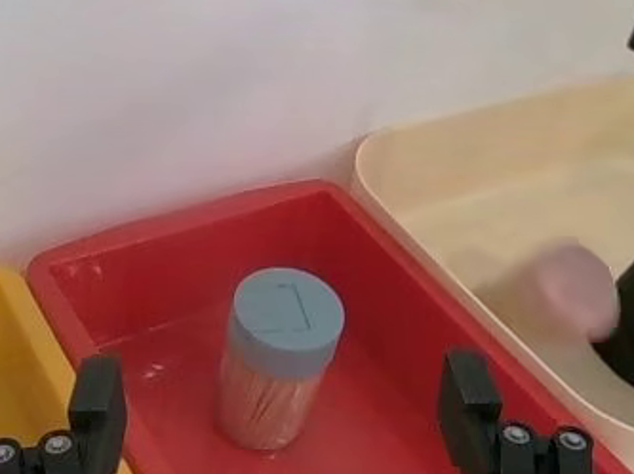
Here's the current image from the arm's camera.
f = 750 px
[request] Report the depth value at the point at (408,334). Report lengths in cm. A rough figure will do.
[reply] around 40 cm
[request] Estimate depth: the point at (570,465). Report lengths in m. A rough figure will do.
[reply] around 0.15 m
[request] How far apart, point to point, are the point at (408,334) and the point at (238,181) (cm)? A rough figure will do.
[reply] around 13 cm
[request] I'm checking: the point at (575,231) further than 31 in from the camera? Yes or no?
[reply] no
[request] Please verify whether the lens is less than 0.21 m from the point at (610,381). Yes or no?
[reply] no
